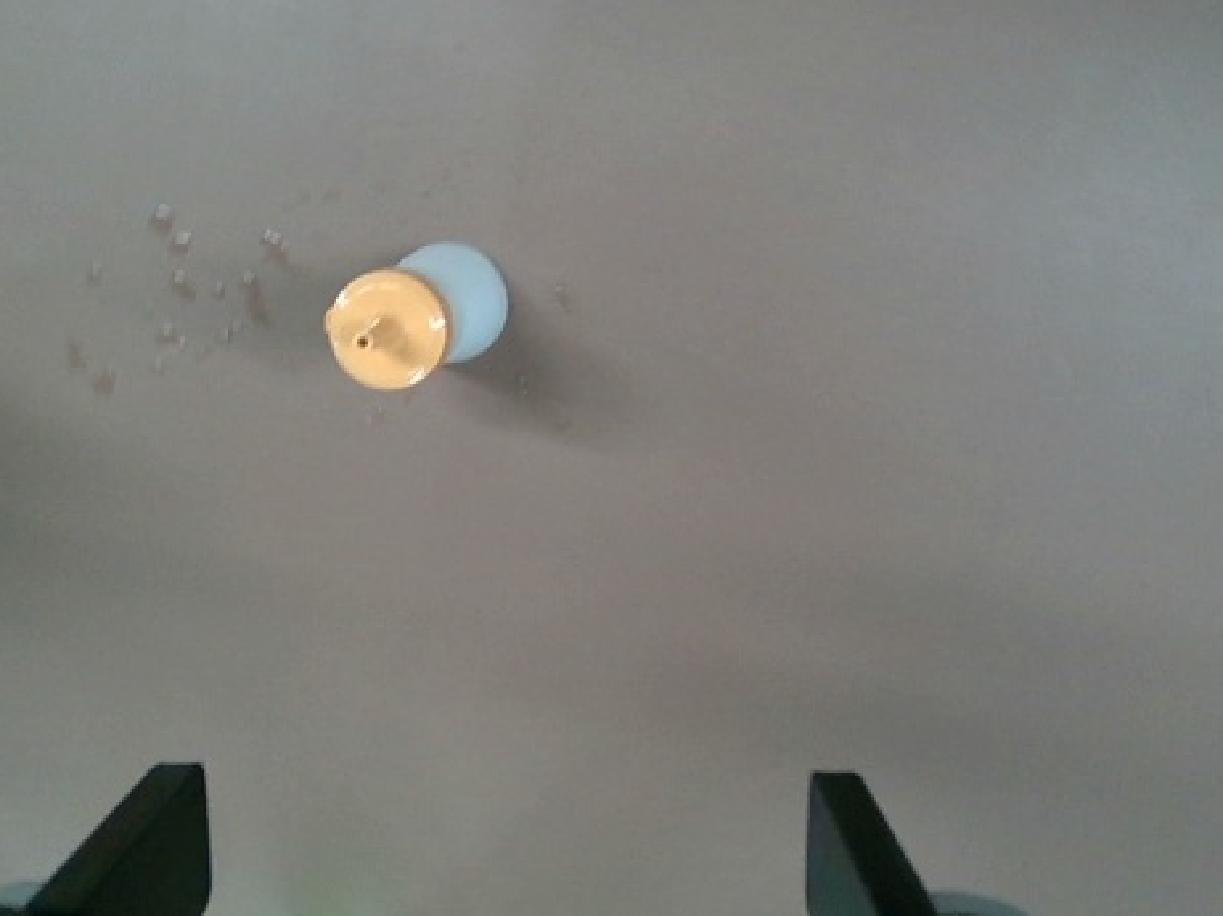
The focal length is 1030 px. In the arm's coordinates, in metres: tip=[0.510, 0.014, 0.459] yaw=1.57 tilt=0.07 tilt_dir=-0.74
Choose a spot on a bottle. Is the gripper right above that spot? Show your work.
Bottle: at (411, 324)
Where the gripper would land: (594, 391)
Gap right in the image ≈ -0.075 m
Gap up in the image ≈ 0.053 m
Image right, in the arm's axes = (cos(yaw), sin(yaw)) = (cos(1.57), sin(1.57)) = (0.001, 1.000)
Image up, in the arm's axes = (-sin(yaw), cos(yaw)) = (-1.000, 0.001)
Move = gap right * image right + gap up * image up = -0.075 * (0.001, 1.000) + 0.053 * (-1.000, 0.001) = (-0.053, -0.075) m
Target = tip + move = (0.510, 0.014) + (-0.053, -0.075) = (0.457, -0.061) m
Distance to move = sqrt((-0.053)^2 + (-0.075)^2) = 0.092 m
Lined up (within 0.02 m)? 0.092 >= 0.02, so no
